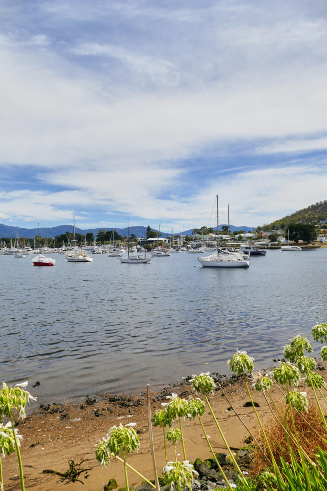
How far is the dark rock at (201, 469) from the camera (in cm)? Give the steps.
Edges: (198, 464), (206, 475)
Real span: about 26.1 cm
Apparent span = sqrt((206 - 198)^2 + (475 - 464)^2) = 14 px
Focal length: about 290 px
Distance from the camera = focal length * real span / apparent span = 290 * 26.1 / 14 = 540.6 cm
